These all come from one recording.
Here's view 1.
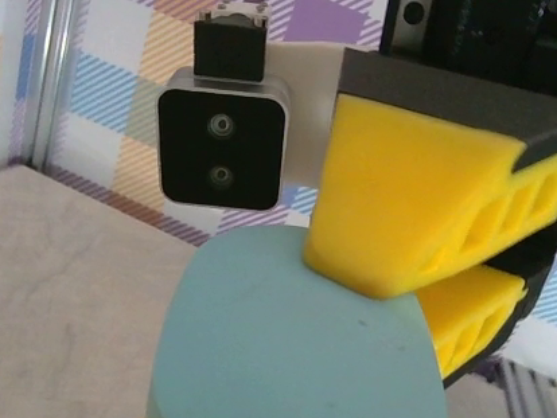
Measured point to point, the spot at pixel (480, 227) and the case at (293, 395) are 2.0 inches apart.
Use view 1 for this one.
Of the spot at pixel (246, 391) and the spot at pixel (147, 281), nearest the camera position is the spot at pixel (246, 391).
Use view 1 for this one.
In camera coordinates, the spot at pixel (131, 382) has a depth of 17.6 inches.
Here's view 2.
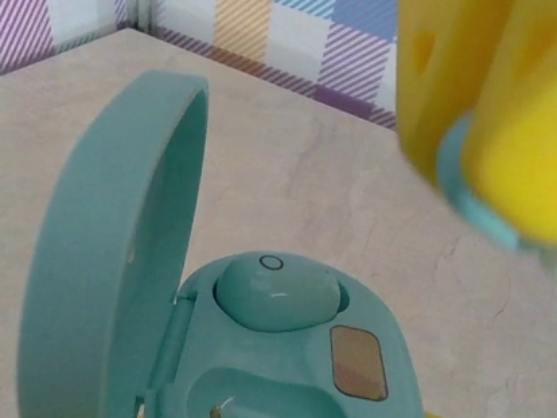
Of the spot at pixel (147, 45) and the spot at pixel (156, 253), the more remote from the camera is the spot at pixel (147, 45).
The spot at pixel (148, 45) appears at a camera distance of 29.5 inches.
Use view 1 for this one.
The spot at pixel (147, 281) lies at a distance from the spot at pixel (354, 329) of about 21.5 inches.
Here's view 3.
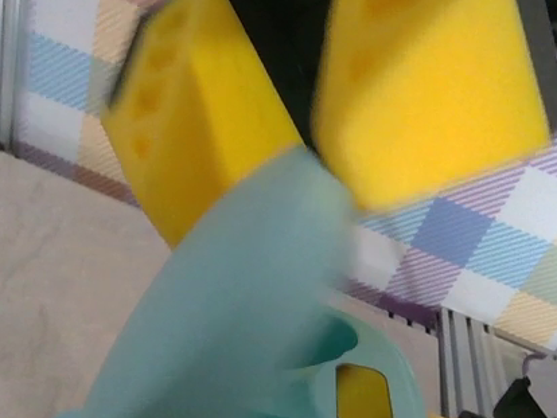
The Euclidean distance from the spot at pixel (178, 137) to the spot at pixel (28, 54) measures 31.5 inches.
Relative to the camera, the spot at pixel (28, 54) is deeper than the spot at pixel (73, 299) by 8.2 inches.
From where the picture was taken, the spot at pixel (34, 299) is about 22.2 inches away.
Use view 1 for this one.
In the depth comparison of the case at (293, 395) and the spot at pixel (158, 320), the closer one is the case at (293, 395).
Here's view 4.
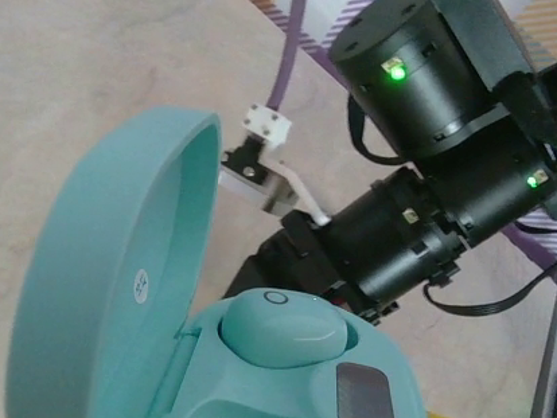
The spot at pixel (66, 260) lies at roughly 2.0 inches from the camera.
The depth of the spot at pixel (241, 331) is 3.3 inches.
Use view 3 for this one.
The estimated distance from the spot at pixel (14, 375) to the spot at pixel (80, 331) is 3.2 inches.
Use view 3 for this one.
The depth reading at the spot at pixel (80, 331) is 21.4 inches.
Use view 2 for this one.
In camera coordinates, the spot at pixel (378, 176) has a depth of 22.8 inches.
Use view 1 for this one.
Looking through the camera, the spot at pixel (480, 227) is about 3.7 inches away.
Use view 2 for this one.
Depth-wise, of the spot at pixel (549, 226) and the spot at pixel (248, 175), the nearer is the spot at pixel (549, 226).
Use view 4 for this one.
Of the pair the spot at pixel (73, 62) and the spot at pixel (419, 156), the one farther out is the spot at pixel (73, 62).
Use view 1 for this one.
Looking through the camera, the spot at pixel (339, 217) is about 3.4 inches away.
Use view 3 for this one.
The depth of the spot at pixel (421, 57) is 2.8 inches.
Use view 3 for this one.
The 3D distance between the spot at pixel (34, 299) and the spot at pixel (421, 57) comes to 22.8 inches.
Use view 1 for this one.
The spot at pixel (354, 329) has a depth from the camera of 2.9 inches.
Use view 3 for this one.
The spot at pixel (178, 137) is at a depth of 4.0 inches.
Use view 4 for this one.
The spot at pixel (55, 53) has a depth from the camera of 17.4 inches.
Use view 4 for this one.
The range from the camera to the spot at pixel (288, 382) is 3.1 inches.
